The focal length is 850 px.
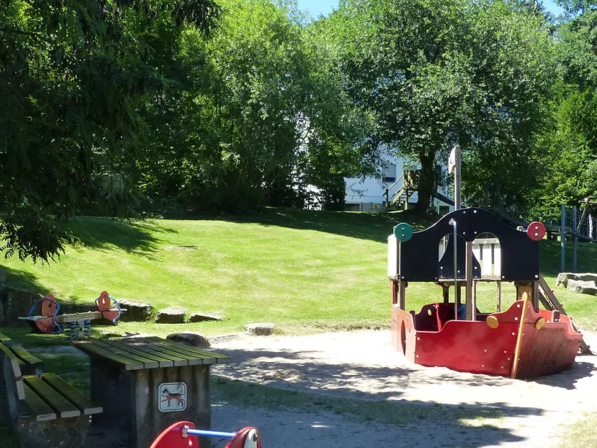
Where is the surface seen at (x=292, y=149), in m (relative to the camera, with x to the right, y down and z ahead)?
(-0.23, -3.07, 35.65)

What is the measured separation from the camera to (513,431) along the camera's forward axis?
28.2ft

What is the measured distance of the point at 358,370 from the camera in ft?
39.9

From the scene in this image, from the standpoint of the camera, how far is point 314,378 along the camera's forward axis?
11.4 metres

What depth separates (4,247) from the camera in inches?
846

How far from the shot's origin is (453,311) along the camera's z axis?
15158 mm

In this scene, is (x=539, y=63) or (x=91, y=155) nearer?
(x=91, y=155)

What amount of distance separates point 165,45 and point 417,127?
11.1 metres

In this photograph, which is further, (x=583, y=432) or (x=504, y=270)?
(x=504, y=270)

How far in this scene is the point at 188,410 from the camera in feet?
24.7

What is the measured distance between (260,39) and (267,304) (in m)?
16.3

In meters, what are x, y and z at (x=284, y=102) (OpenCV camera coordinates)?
(-0.56, -4.84, 34.58)

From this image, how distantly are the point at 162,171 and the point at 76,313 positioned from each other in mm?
20489

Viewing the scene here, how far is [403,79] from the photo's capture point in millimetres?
38644

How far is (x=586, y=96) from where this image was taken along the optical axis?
4663 centimetres

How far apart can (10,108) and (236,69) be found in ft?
85.1

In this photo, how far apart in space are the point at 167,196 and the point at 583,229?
60.1 feet

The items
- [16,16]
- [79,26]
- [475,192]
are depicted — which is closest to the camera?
[79,26]

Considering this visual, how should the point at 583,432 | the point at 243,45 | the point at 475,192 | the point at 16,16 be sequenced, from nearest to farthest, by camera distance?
the point at 583,432, the point at 16,16, the point at 243,45, the point at 475,192

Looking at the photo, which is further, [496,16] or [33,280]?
[496,16]

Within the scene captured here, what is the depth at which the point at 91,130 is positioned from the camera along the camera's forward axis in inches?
401

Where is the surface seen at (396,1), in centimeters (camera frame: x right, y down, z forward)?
(442, -1001, 3907)

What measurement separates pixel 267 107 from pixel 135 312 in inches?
678
